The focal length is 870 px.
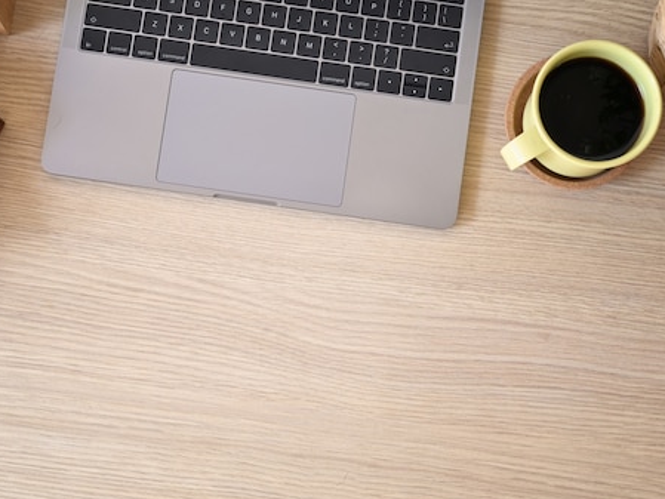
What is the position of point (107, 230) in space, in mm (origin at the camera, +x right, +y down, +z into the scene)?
(-208, -18, 799)

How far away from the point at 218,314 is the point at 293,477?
0.54ft

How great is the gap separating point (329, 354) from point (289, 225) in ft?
0.41

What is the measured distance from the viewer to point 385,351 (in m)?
0.81

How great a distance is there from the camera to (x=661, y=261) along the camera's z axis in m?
0.84

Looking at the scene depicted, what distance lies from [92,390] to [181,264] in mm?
139

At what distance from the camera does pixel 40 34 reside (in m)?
0.81

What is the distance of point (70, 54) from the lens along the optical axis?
79 cm

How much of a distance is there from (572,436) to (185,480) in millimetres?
360

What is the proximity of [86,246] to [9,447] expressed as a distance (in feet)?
0.63

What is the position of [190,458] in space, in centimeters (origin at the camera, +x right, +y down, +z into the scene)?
(-13, 19, 79)

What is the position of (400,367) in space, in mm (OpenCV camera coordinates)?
(63, 110, 813)

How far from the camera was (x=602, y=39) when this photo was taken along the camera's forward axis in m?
0.85

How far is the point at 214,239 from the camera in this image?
81 centimetres

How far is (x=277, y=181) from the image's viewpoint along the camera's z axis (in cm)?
80

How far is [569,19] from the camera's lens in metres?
0.85

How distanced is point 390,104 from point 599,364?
314 millimetres

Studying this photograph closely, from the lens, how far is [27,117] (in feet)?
2.62
